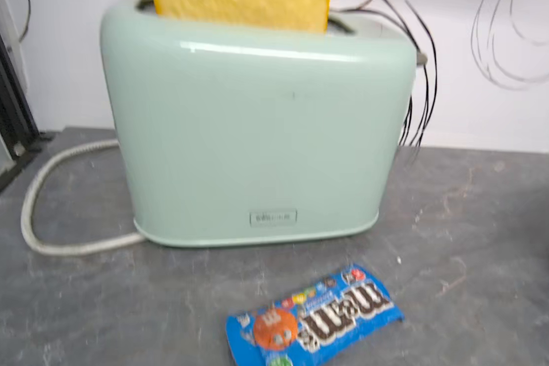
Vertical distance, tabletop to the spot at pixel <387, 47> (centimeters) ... 16.0
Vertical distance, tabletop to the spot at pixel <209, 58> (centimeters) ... 15.0
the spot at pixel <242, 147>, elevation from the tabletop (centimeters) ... 9.8
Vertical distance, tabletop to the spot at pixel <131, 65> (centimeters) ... 14.2
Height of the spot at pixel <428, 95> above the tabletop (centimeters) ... 5.5
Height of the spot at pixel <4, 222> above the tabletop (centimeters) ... 0.0
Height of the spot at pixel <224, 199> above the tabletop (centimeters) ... 5.8
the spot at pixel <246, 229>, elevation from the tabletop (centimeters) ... 3.1
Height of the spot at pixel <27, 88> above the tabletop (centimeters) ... 2.6
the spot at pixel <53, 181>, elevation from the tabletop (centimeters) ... 0.0
